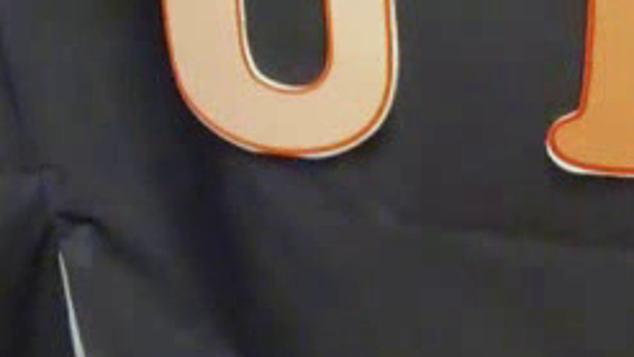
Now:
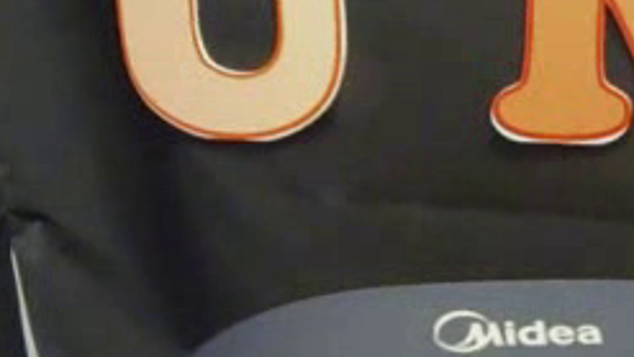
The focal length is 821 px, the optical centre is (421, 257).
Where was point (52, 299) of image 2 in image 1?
[100, 301]
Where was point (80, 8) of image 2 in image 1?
[128, 12]
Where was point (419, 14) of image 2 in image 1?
[475, 35]
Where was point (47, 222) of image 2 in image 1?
[95, 225]
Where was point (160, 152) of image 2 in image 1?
[210, 160]
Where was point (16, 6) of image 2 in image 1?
[62, 9]
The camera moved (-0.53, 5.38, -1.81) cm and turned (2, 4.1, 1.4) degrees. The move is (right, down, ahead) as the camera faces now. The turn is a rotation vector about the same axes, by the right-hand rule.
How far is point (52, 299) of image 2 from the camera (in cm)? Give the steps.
In image 1: (100, 301)
Lens distortion: too large to triangulate
Depth by eye ≈ 106.5 cm
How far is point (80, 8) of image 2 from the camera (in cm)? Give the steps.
In image 1: (128, 12)
Lens distortion: too large to triangulate
Depth by eye ≈ 92.0 cm
